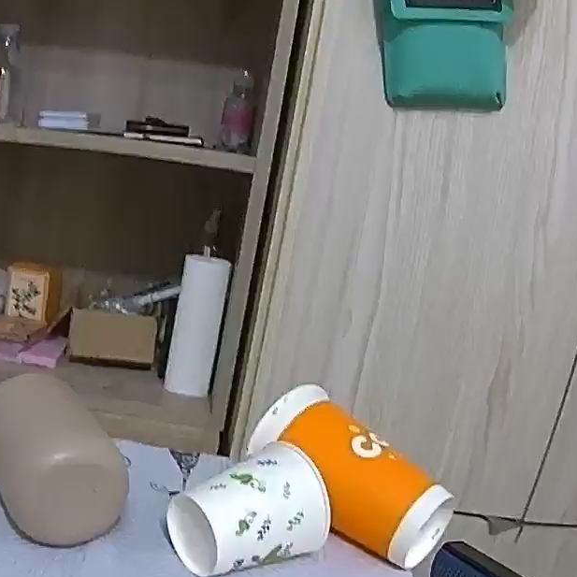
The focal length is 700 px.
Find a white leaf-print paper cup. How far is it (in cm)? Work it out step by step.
Position in the image: (262, 511)
Opposite edges: (171, 538), (325, 487)
Span in the image = sqrt((325 - 171)^2 + (538 - 487)^2) = 162 px
Physical span ≈ 9.8 cm
Distance = focal length * physical span / span in the image = 700 * 9.8 / 162 = 42.3 cm
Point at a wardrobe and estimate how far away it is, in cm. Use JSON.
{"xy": [475, 282], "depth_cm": 72.5}
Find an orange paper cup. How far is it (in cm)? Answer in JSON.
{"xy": [392, 506], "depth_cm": 43.2}
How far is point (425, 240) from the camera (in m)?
0.712
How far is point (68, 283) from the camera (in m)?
1.070
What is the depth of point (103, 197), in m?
1.029
